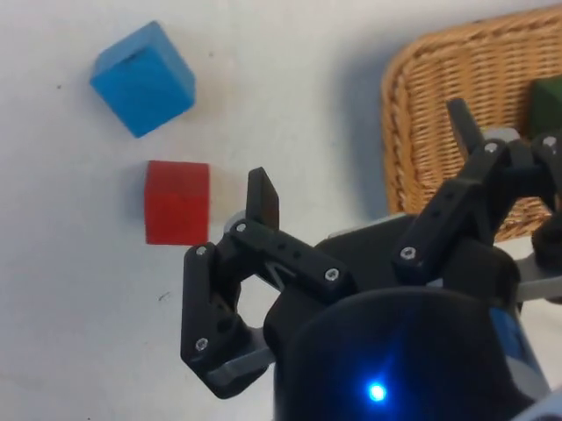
(1) Pick the item nearer the photo's right edge: the red block at (176, 188) or the green block at (545, 109)?
Solution: the green block
(2) Going sideways from the right border of the picture to the red block at (176, 188), would the path cross the green block at (545, 109)'s horizontal position?
Solution: yes
(3) If I poke the blue block at (141, 76) on its right side, will it slide toward the centre of the photo?
Solution: no
(4) Reading the picture downward from its upper edge, which comes last, the blue block at (141, 76) or the red block at (176, 188)?
Solution: the red block
